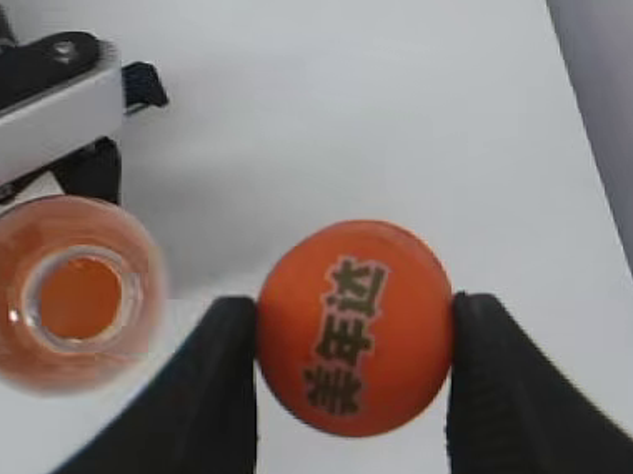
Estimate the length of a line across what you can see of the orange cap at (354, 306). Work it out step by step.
Actual span ≈ 3.1 cm
Edge pixels: (354, 220), (354, 438)
Apparent span = 438 − 220 = 218 px
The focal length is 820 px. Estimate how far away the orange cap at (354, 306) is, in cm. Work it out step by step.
Distance from the camera = focal length × actual span ÷ apparent span = 820 × 3.1 ÷ 218 = 11.7 cm
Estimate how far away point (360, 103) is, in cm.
48.9
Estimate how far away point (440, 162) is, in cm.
50.5
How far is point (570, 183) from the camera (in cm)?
54.0
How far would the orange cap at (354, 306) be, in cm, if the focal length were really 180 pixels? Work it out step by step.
Distance from the camera = focal length × actual span ÷ apparent span = 180 × 3.1 ÷ 218 = 2.6 cm
